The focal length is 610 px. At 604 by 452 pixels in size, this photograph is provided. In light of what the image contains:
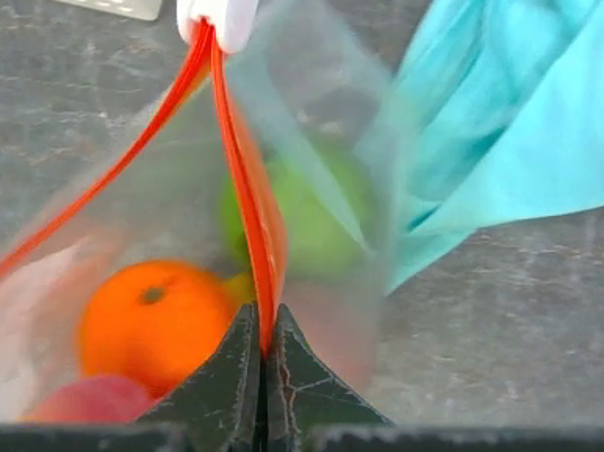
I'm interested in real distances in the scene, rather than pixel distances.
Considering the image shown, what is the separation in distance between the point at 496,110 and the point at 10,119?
302mm

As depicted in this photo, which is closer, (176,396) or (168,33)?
(176,396)

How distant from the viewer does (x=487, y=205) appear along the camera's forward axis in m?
0.342

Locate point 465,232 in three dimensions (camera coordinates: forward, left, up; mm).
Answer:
(366, -96, -4)

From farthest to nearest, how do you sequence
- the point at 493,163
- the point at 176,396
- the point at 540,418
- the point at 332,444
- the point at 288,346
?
the point at 540,418
the point at 493,163
the point at 288,346
the point at 176,396
the point at 332,444

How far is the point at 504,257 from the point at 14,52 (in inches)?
13.21

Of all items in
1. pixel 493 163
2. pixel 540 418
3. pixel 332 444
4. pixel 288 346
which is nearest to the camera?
pixel 332 444

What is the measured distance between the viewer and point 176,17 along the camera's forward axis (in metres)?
0.384

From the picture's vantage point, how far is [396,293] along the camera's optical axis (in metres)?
0.374

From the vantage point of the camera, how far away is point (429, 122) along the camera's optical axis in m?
0.358

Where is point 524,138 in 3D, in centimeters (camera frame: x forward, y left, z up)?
(34.0, -12.1, 4.8)

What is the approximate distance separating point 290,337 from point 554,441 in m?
0.087

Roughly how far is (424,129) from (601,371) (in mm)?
179

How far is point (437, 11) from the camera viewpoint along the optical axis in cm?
35.8

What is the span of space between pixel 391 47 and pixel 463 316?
169 mm

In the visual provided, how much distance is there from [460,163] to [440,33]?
3.01 inches

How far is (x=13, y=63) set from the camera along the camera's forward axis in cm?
38.9

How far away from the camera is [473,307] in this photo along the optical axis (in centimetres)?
37.2

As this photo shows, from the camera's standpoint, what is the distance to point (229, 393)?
0.297 ft

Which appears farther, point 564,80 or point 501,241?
point 501,241

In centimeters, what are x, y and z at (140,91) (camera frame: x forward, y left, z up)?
(38.5, 10.3, 8.5)

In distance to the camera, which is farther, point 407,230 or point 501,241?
point 501,241

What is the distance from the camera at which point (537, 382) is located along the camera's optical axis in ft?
1.211
